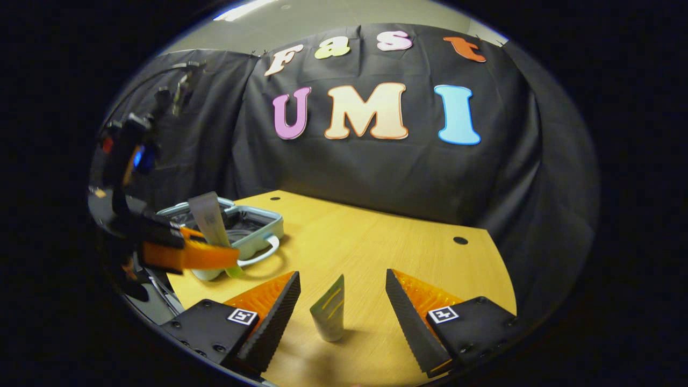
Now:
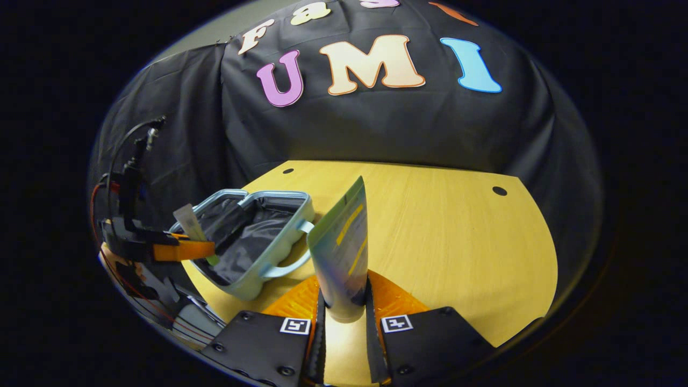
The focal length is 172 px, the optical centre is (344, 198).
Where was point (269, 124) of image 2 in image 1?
[270, 152]
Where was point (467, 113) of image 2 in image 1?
[442, 166]
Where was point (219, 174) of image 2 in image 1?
[215, 184]
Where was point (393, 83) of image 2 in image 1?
[379, 134]
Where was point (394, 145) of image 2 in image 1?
[369, 192]
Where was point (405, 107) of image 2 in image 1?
[385, 158]
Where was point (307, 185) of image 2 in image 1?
[286, 213]
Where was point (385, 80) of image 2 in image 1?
[373, 131]
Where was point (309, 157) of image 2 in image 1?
[296, 191]
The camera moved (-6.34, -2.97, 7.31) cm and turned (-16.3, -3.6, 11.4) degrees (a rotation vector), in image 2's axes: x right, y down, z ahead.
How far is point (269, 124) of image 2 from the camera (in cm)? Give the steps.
In image 1: (270, 152)
Lens distortion: too large to triangulate
Depth by eye ≈ 71.5 cm
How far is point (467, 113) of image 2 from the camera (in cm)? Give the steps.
In image 1: (442, 166)
Lens distortion: too large to triangulate
Depth by eye ≈ 40.3 cm
